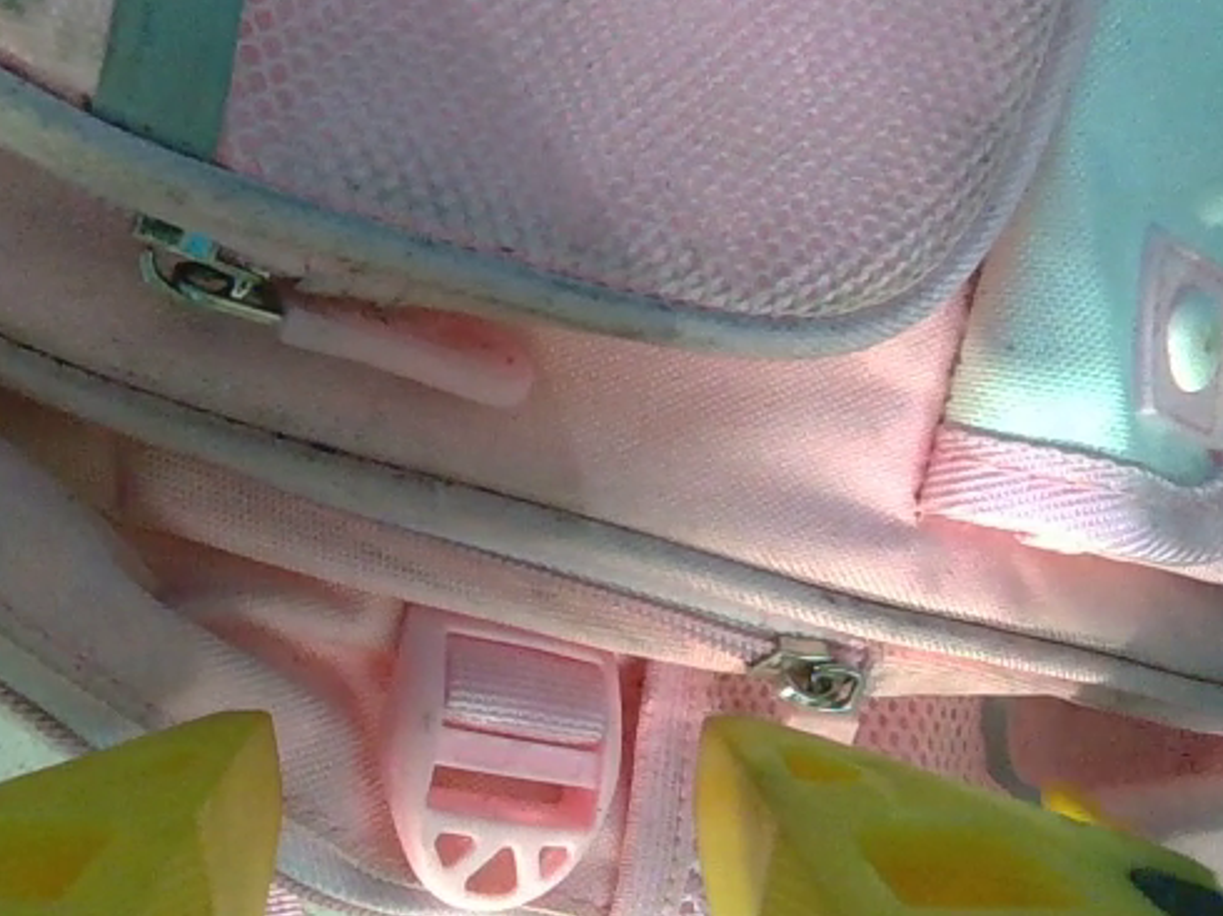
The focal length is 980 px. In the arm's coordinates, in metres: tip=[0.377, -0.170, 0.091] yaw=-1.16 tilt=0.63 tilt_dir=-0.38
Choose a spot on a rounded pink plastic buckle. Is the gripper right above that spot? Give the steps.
Rounded pink plastic buckle: pixel (502, 762)
Going straight down, the gripper lands at: (365, 669)
Offset right in the image: about 0.016 m
Offset up in the image: about -0.013 m
Image right, in the arm's axes = (cos(yaw), sin(yaw)) = (cos(-1.16), sin(-1.16)) = (0.399, -0.917)
Image up, in the arm's axes = (-sin(yaw), cos(yaw)) = (0.917, 0.399)
Move = offset right * image right + offset up * image up = 0.016 * (0.399, -0.917) + (-0.013) * (0.917, 0.399) = (-0.006, -0.020) m
New position = tip + move = (0.377, -0.170) + (-0.006, -0.020) = (0.371, -0.190) m
Distance to move = sqrt((-0.006)^2 + (-0.020)^2) = 0.021 m
Lined up (within 0.02 m)? 0.021 >= 0.02, so no
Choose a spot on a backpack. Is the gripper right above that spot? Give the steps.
Backpack: pixel (507, 300)
Going straight down, the gripper lands at: (365, 669)
Offset right in the image: about 0.002 m
Offset up in the image: about 0.044 m
Image right, in the arm's axes = (cos(yaw), sin(yaw)) = (cos(-1.16), sin(-1.16)) = (0.399, -0.917)
Image up, in the arm's axes = (-sin(yaw), cos(yaw)) = (0.917, 0.399)
Move = offset right * image right + offset up * image up = 0.002 * (0.399, -0.917) + 0.044 * (0.917, 0.399) = (0.041, 0.016) m
New position = tip + move = (0.377, -0.170) + (0.041, 0.016) = (0.418, -0.154) m
Distance to move = sqrt(0.041^2 + 0.016^2) = 0.044 m
Lined up (within 0.02 m)? 0.044 >= 0.02, so no
